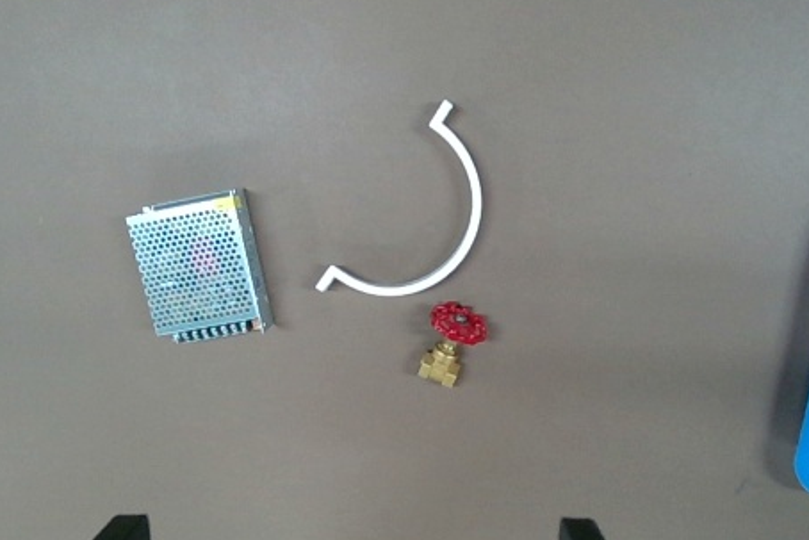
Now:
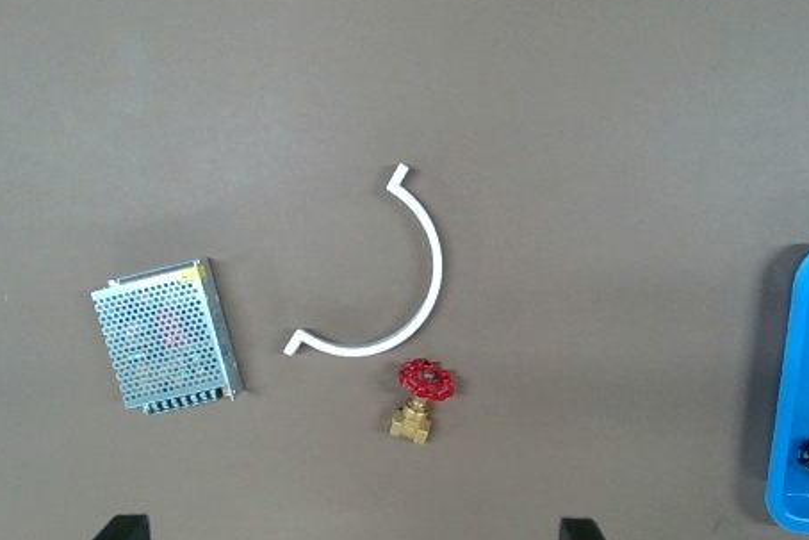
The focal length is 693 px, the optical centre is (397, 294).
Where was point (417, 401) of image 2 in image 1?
[448, 344]
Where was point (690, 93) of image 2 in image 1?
[752, 40]
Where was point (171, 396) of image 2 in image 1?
[202, 326]
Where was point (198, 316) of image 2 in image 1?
[232, 246]
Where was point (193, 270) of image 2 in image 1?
[228, 199]
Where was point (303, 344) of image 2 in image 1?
[336, 281]
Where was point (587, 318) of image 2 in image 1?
[626, 269]
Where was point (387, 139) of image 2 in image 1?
[432, 75]
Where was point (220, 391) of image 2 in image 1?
[250, 323]
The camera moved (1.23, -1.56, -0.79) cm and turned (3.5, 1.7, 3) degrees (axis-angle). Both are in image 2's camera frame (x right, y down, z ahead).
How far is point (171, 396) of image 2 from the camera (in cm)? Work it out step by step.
In image 1: (202, 326)
Lens distortion: small
Corrected for the turn = (202, 326) rotated by (-3.5, -1.7, -3) degrees = (182, 380)
Disparity in y = 380 − 396 = -16 px
Pixels from centre = 380 − 294 = 86 px
Depth = (focal length × move down − pixels from centre × move ahead) ÷ disparity = (693 × (-1.56) − 86 × (-0.79)) ÷ (-16) = (-1081.08 − (-67.94)) ÷ (-16) = -1013.14 ÷ (-16) = 63.3 cm
